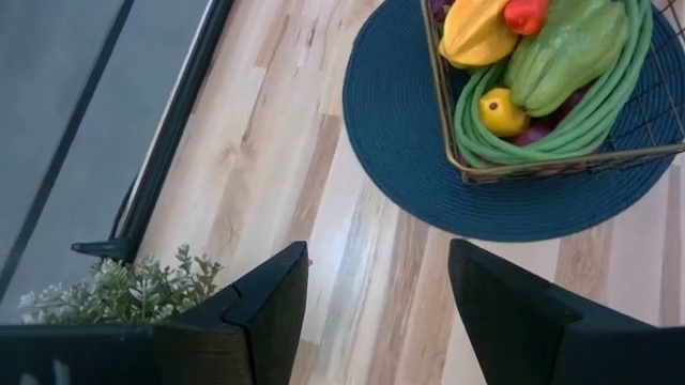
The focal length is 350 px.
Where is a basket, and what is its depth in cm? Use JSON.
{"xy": [617, 155], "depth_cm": 25.0}
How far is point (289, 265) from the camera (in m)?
0.084
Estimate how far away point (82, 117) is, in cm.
170.6
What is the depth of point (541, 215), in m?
0.366
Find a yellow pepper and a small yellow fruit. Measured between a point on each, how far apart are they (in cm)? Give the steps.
Yellow pepper: at (478, 41), depth ~ 33.0 cm
Small yellow fruit: at (505, 119), depth ~ 32.3 cm
Gap in the image plane ~ 8.0 cm
Depth gap = 33.0 - 32.3 = 0.7 cm
Distance = sqrt(gap in the image plane**2 + depth gap**2) = sqrt(8.0**2 + 0.7**2) = 8.0 cm
